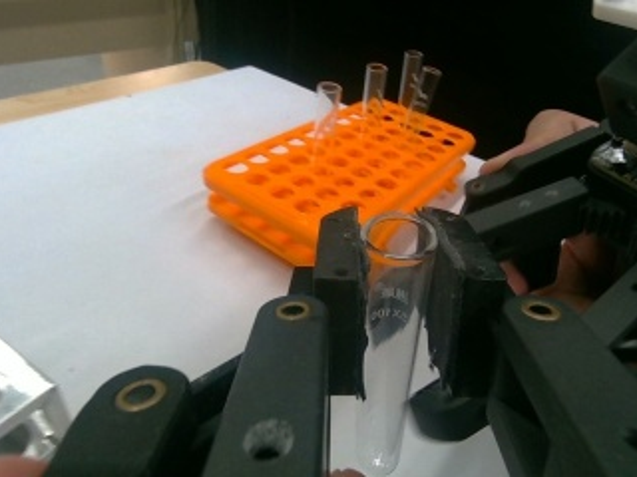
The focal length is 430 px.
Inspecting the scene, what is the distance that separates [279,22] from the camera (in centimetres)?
135.5

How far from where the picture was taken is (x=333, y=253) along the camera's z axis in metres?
0.086

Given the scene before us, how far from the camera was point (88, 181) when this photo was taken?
0.364 m

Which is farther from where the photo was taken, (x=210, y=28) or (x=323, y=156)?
(x=210, y=28)

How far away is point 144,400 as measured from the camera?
62 millimetres

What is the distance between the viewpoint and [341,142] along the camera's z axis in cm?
36.8

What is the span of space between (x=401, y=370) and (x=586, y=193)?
94 millimetres

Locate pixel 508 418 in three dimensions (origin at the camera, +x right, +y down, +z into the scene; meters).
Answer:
(0.032, 0.030, 0.071)

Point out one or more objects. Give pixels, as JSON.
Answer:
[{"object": "clear glass test tube", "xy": [393, 338]}]

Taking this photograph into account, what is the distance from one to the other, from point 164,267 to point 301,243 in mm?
94

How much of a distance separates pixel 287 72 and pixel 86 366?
1.339m

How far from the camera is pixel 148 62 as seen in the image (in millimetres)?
1788

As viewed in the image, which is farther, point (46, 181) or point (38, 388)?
point (46, 181)

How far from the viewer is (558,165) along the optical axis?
0.493ft

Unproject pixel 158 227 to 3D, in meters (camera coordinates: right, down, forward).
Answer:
(-0.118, -0.008, 0.330)

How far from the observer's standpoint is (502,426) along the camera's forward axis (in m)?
0.072

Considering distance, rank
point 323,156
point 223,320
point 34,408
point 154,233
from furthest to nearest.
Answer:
point 323,156 > point 154,233 > point 223,320 > point 34,408

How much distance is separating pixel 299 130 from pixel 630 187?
285 mm
